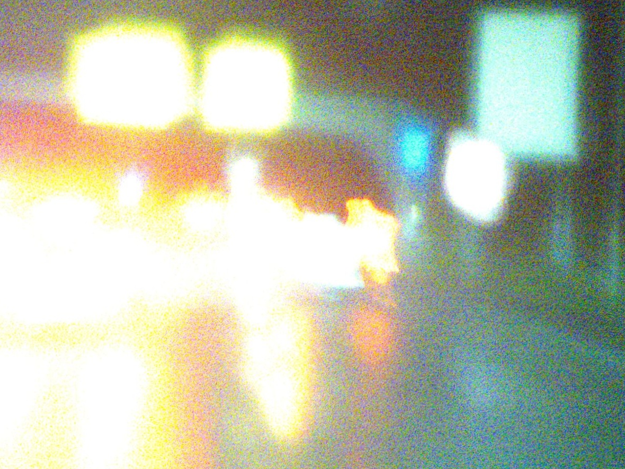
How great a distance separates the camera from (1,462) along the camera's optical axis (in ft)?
35.7

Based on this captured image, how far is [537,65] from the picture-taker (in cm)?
3679

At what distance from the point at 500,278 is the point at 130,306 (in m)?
18.7

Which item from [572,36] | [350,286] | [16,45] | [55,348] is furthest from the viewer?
[16,45]

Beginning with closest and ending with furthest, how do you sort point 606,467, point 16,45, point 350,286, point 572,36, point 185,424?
point 606,467 → point 185,424 → point 350,286 → point 572,36 → point 16,45

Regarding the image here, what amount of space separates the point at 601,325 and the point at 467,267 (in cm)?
1488

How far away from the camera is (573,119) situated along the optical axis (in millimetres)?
36756

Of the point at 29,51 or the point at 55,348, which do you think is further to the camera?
the point at 29,51

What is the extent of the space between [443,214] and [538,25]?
430cm

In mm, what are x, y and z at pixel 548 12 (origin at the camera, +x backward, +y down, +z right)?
(-36813, -4470, 4794)

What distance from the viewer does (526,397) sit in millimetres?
37188

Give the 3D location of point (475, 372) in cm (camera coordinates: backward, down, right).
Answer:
(-3744, 282, 337)

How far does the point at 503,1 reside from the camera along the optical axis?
36957mm

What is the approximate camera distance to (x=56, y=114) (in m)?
77.3

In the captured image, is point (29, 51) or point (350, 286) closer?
point (350, 286)

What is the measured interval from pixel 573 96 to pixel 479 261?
153 inches

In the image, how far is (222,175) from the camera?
78662 millimetres

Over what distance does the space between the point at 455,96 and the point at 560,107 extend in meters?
2.18

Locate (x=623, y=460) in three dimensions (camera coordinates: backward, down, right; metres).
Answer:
(-11.26, 1.39, 1.93)

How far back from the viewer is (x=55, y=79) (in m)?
77.0

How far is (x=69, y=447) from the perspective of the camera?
11577 mm

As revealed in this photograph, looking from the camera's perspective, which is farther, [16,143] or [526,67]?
[16,143]

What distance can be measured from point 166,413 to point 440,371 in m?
24.2
